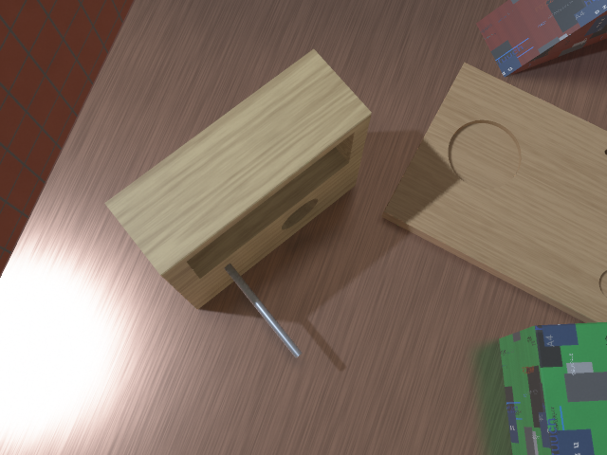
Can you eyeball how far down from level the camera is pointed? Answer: 75 deg.
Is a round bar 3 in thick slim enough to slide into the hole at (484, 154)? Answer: No.
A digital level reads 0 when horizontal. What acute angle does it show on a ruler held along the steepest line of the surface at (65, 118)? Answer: 90 deg.
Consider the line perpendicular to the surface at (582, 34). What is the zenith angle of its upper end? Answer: 90 deg.
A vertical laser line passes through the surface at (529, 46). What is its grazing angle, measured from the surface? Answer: 49 deg.
